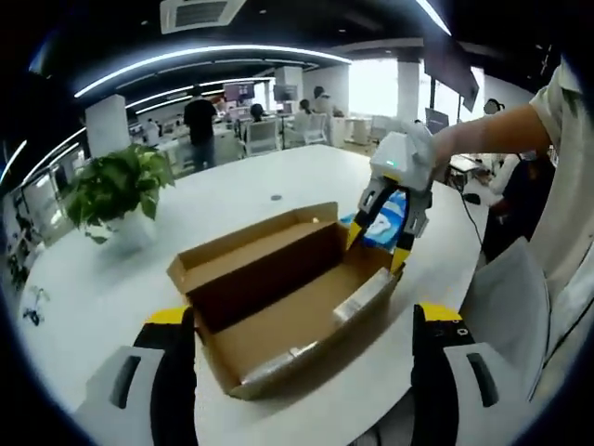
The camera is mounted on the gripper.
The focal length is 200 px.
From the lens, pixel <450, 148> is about 8.4 in away.
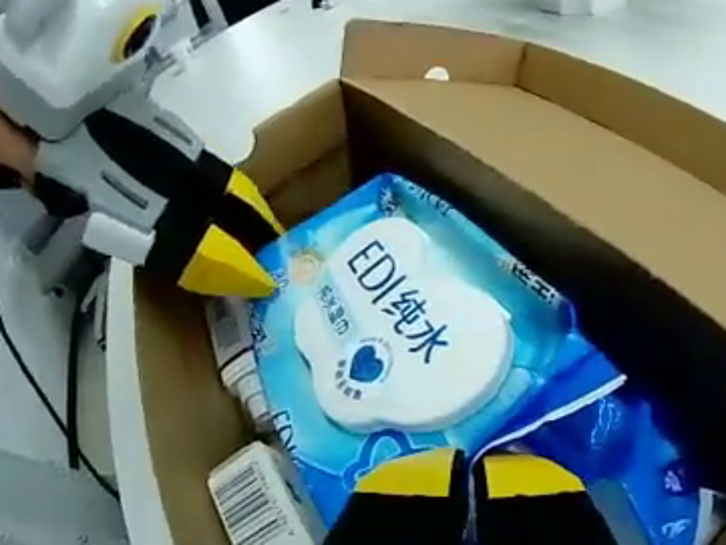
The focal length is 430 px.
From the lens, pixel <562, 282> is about 5.1 in away.
